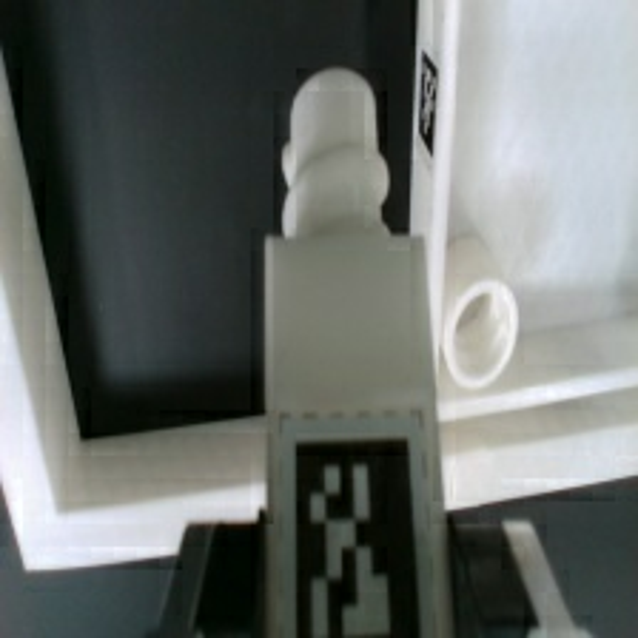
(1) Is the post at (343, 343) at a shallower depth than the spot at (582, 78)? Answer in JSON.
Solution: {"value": true}
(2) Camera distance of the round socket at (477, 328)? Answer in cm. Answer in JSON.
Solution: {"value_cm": 21}
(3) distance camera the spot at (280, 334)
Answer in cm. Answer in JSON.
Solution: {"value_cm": 8}
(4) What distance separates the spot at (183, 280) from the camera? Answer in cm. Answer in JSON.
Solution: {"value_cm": 21}
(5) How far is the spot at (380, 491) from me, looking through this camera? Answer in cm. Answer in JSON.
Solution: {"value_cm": 8}
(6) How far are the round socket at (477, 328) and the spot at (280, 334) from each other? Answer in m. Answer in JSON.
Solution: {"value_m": 0.16}
